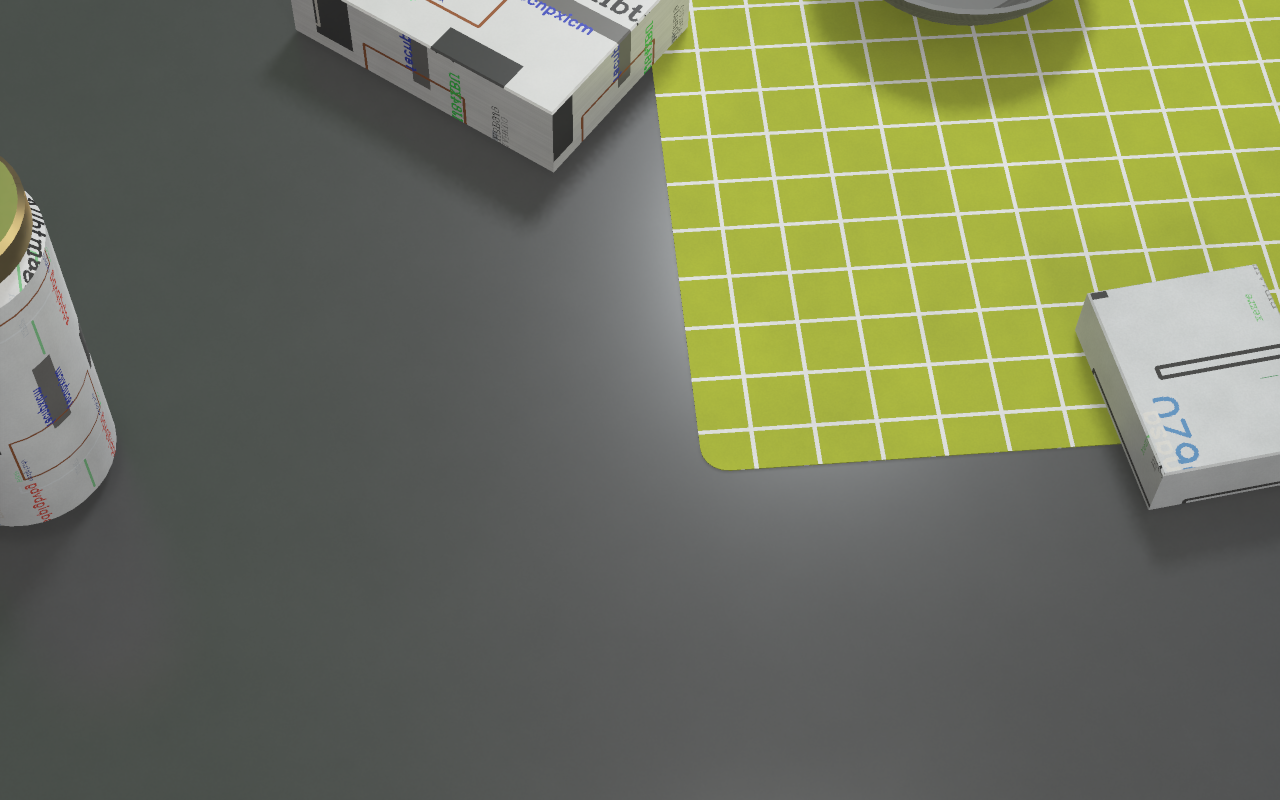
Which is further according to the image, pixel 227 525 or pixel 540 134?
pixel 540 134

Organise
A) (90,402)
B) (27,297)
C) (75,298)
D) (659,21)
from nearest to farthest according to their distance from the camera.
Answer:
(27,297), (90,402), (75,298), (659,21)

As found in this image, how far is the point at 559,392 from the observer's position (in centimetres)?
83.0

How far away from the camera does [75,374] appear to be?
74.7 cm

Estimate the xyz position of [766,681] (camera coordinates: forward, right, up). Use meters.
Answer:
(0.764, 0.045, -0.101)

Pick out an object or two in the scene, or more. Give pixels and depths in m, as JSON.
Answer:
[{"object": "box", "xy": [1190, 381], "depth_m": 0.807}]

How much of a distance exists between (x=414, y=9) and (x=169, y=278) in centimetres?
15.2

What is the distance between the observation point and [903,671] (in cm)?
76.7

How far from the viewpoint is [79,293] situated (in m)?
0.852

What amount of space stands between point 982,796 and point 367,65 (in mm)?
408

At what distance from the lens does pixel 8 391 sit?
0.719 meters

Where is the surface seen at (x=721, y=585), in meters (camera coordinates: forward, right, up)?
(0.785, 0.030, -0.069)

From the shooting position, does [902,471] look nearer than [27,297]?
No

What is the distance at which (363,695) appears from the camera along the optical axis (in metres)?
0.758

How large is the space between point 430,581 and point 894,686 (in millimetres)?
174

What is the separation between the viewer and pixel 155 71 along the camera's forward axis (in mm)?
917

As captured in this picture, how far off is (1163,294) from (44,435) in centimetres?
42.5

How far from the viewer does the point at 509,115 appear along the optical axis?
34.56 inches
